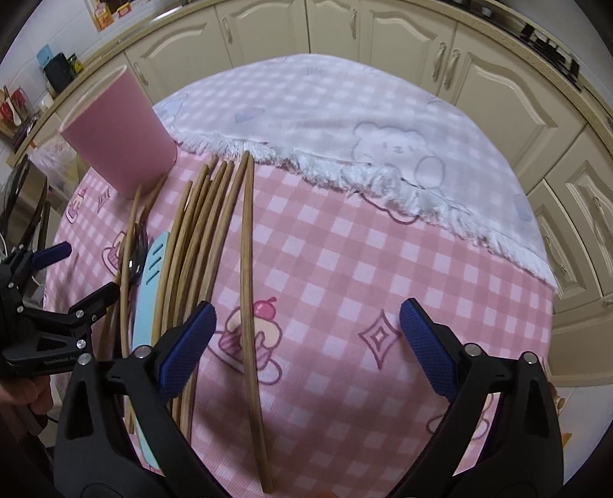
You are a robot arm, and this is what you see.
Is it the case that the surface at 379,172 is closer to the camera than the surface at 266,320?
[1] Yes
[2] No
2
How far are the surface at 413,202 and the surface at 138,205 from each other?
[1] 14.4 in
[2] 9.3 in
[3] 6.0 in
2
What is the depth value of the surface at 413,202?
[1] 6.0 in
[2] 8.9 in
1
Which is farther from the spot the photo was taken from, the surface at 138,205 or the surface at 484,333?
[1] the surface at 484,333
[2] the surface at 138,205
2
Please determine how far apart the surface at 434,215 and the surface at 484,333 are.
[1] 2.3 in
[2] 5.5 in
[3] 3.6 in
[4] 8.4 in
3
what depth is the surface at 480,211 at
[1] 3.6 in
[2] 9.4 in
[3] 5.8 in
3
Let me check the distance from the surface at 379,172 to the surface at 266,320.
[1] 9.9 in
[2] 1.2 in
[3] 2.5 in
[4] 4.9 in
4
